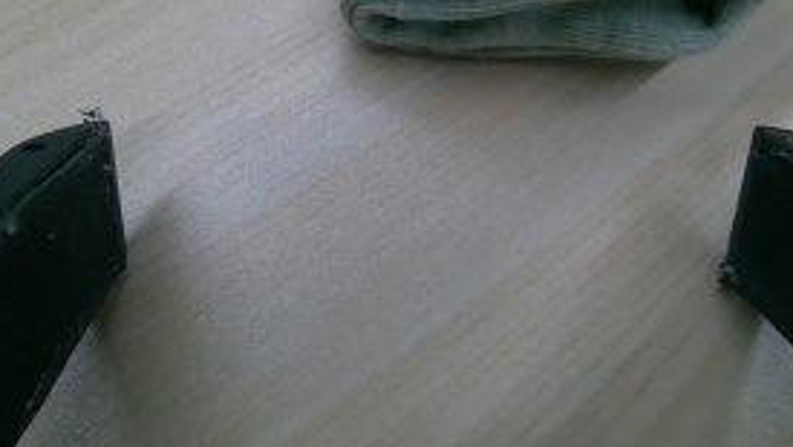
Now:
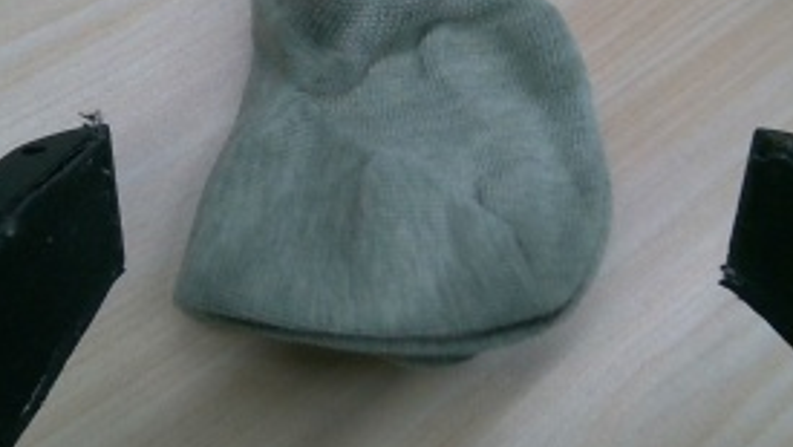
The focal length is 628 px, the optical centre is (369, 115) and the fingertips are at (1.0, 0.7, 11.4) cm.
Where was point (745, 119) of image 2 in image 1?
out of view
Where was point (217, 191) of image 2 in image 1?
out of view
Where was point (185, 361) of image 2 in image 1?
[352, 99]
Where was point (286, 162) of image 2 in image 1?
out of view
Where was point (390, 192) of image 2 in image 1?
out of view
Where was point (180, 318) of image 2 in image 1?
[346, 51]
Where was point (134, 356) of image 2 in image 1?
[286, 99]
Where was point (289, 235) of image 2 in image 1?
out of view
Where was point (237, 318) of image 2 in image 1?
out of view
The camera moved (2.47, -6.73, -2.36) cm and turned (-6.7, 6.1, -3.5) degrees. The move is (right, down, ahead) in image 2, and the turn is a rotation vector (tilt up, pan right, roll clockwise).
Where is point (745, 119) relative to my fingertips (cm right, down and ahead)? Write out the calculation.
Same point in image 1: out of view, so can't triangulate
Depth ≈ 16.5 cm
Right of the camera = (x − centre x) × depth ÷ focal length = (745 − 369) × 16.5 ÷ 628 = 9.9 cm
Down from the camera = (y − centre y) × depth ÷ focal length = (119 − 115) × 16.5 ÷ 628 = 0.1 cm
Offset = (right, down, depth) − fingertips = (9.9, 0.1, 16.5) − (1.0, 0.7, 11.4) = (8.9, -0.6, 5.1) cm
Would closing now pinch that exact spot? no
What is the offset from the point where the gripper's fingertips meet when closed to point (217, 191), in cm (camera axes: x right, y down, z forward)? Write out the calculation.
Same point in image 1: out of view, so can't triangulate
Depth ≈ 12.9 cm
Right of the camera = (x − centre x) × depth ÷ focal length = (217 − 369) × 12.9 ÷ 628 = -3.1 cm
Down from the camera = (y − centre y) × depth ÷ focal length = (191 − 115) × 12.9 ÷ 628 = 1.6 cm
Offset = (right, down, depth) − fingertips = (-3.1, 1.6, 12.9) − (1.0, 0.7, 11.4) = (-4.1, 0.9, 1.5) cm
Would closing now pinch that exact spot? maybe
